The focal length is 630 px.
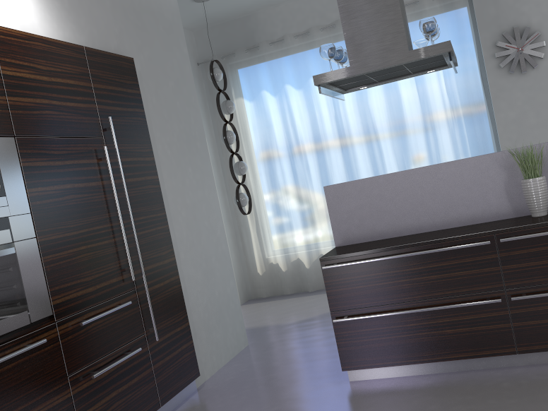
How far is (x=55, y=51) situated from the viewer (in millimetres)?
3751

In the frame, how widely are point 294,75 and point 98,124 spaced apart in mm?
3879

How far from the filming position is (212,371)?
4995mm

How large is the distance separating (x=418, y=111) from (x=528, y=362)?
3.87m

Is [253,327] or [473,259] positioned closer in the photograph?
[473,259]

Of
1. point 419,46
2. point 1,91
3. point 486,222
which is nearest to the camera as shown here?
point 1,91

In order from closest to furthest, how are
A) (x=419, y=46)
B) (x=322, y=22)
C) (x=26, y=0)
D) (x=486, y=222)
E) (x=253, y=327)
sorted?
(x=26, y=0)
(x=486, y=222)
(x=419, y=46)
(x=253, y=327)
(x=322, y=22)

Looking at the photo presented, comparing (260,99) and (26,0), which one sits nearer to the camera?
(26,0)

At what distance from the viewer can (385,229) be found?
14.4 feet

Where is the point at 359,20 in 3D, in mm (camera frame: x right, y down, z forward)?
(597, -1299, 4390)

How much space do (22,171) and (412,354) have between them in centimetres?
255

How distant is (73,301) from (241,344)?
7.73 feet

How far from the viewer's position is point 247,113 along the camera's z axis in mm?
7781

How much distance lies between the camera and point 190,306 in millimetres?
4844

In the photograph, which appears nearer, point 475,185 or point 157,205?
point 475,185

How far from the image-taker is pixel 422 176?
14.1ft

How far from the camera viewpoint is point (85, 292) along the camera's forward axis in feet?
11.8

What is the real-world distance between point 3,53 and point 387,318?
271cm

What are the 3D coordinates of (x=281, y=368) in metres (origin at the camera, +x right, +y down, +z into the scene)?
(0.06, 1.25, 4.77)

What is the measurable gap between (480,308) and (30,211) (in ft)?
8.69

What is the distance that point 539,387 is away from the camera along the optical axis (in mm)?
3421

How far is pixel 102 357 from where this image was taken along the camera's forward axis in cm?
365

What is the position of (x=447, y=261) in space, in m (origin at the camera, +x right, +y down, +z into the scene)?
(1.06, 0.34, 3.82)
